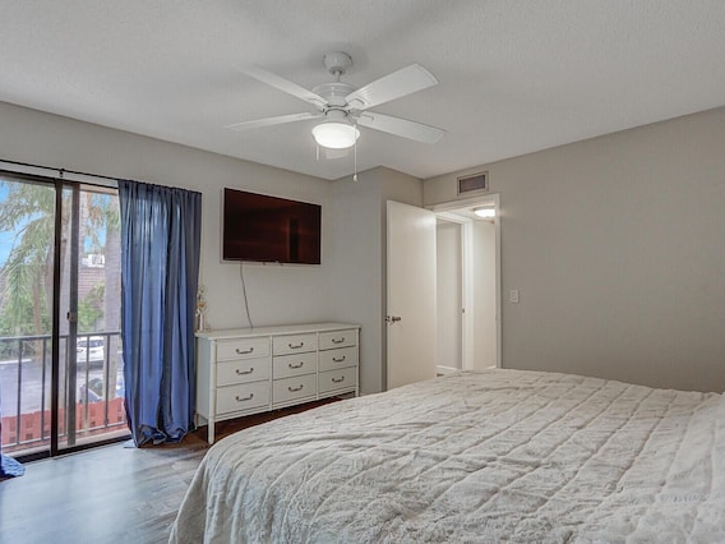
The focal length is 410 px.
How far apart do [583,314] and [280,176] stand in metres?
3.10

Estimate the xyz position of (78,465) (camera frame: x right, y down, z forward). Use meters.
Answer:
(-1.97, 1.34, 2.76)

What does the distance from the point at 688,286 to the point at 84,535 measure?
394 cm

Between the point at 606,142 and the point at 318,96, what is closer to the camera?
the point at 318,96

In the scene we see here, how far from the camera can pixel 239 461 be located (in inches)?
52.9

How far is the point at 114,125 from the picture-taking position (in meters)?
3.06

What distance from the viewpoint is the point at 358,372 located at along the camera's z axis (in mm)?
4238

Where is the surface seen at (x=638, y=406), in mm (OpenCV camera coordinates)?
(1274, 622, 1909)

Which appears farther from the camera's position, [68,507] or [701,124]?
[701,124]

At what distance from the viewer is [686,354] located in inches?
113

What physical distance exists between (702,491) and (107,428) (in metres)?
3.69

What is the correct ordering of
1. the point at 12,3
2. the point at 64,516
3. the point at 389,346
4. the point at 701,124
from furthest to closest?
the point at 389,346
the point at 701,124
the point at 64,516
the point at 12,3

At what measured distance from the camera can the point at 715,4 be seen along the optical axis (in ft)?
5.79

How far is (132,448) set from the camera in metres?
3.05

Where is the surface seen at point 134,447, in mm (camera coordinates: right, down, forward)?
(-1744, 1342, 3061)

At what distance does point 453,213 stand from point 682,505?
431 cm

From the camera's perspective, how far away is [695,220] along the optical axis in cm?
286

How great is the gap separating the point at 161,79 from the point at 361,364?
3.07 m

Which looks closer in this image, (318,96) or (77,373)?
(318,96)

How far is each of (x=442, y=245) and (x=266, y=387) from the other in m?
3.32

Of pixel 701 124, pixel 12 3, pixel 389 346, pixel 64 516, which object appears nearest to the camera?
pixel 12 3

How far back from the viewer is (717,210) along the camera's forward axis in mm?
2779

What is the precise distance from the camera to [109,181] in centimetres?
309
